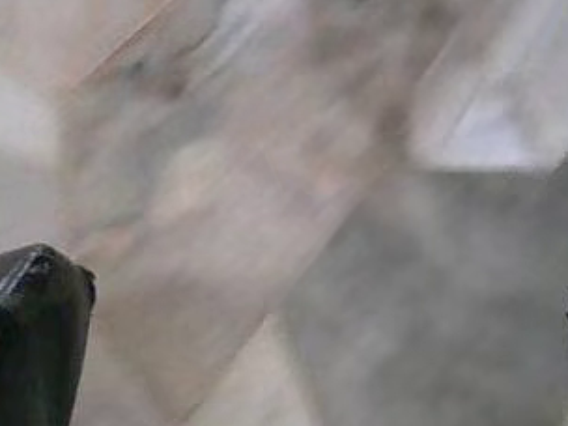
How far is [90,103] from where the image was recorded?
2.718 ft

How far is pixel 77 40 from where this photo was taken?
2.825 ft

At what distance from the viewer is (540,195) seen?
893 millimetres

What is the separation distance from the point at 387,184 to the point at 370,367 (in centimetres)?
20.9

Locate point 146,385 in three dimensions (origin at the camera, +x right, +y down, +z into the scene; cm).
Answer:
(-12.9, 16.3, 70.3)

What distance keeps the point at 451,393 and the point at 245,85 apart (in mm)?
406

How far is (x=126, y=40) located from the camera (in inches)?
34.35

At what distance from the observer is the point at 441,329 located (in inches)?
31.65

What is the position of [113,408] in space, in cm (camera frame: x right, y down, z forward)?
(-15.7, 18.0, 68.5)

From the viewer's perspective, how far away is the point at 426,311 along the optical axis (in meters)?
0.808

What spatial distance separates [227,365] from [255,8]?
17.20 inches

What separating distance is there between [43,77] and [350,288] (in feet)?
1.317

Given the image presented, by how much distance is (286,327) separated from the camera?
2.506 ft

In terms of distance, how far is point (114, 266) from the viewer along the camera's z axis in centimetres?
75.3

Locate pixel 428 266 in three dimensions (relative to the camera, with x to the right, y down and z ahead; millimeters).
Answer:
(156, 59, 828)

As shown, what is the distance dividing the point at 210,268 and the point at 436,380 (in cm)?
26.1

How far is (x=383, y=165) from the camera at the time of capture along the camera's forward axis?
866 mm

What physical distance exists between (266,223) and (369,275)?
12.2cm
